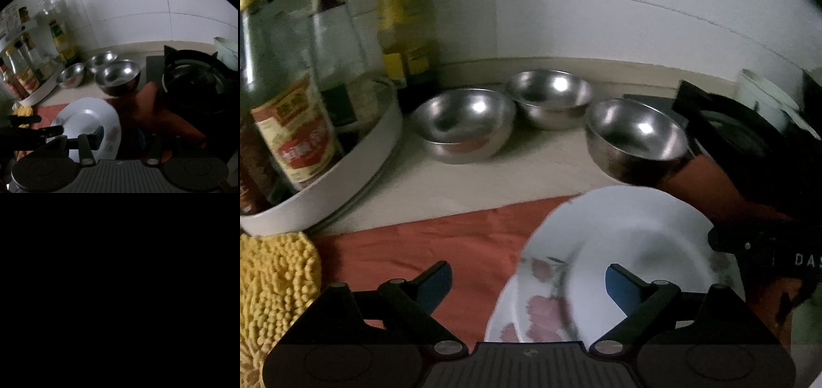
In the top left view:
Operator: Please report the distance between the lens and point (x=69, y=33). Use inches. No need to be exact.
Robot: 16 in.
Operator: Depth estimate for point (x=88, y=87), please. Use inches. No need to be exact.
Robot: 14 in.
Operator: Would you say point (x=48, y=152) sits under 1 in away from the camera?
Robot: No.
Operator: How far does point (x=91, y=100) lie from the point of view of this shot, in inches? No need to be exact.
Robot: 7 in.
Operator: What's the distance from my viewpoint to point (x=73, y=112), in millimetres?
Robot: 203 mm.
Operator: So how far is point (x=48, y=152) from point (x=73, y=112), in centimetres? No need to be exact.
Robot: 15 cm.
